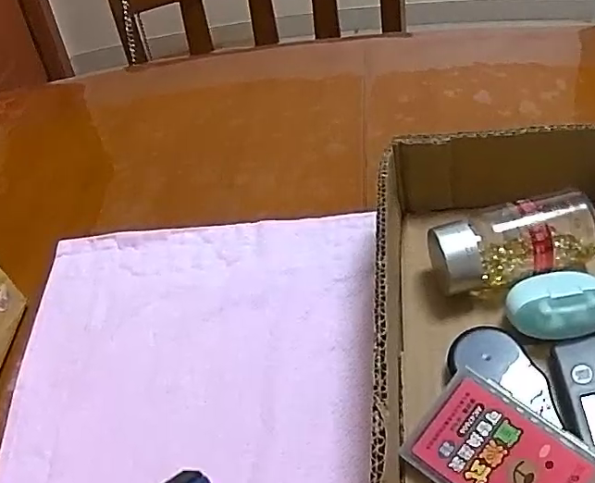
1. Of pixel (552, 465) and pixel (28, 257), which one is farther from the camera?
Pixel (28, 257).
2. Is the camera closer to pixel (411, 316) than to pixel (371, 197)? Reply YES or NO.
YES
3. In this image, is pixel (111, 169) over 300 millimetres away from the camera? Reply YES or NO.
YES
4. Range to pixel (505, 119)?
531 millimetres from the camera.
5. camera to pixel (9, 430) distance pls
The camera is 406 millimetres from pixel (9, 430).
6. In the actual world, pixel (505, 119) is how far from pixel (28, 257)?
I'd say 394 millimetres.
